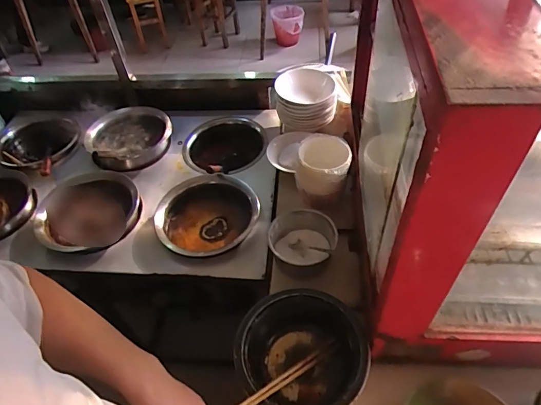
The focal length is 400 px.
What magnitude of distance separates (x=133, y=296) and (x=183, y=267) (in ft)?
1.635

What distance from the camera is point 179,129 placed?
1448 millimetres

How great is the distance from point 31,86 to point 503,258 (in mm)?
1614

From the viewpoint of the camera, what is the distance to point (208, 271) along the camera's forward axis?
0.966 metres

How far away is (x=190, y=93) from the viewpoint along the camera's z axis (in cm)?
141.2

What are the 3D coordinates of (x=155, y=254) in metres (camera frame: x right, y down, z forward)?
(-0.296, 0.134, 1.020)

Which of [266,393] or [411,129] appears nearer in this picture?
[411,129]

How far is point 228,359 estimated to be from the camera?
1427 mm

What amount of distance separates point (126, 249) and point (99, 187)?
271mm

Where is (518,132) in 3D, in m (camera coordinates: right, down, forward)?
(0.211, -0.060, 0.338)

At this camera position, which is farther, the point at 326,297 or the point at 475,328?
the point at 326,297

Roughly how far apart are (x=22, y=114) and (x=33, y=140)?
6.50 inches

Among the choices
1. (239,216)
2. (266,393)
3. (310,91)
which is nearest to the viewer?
(266,393)

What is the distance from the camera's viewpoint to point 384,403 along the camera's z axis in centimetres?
72.2

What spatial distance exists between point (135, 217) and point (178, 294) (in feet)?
1.230

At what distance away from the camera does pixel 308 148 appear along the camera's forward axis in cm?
100.6

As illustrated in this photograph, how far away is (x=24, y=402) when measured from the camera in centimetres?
25.8

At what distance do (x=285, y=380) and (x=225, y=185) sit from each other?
601mm

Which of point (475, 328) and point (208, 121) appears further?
point (208, 121)

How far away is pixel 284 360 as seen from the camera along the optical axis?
0.798 meters

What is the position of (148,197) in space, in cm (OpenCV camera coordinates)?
(-36.3, -1.5, 117.9)

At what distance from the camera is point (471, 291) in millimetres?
706

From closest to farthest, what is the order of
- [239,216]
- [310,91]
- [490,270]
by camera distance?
[490,270] < [239,216] < [310,91]
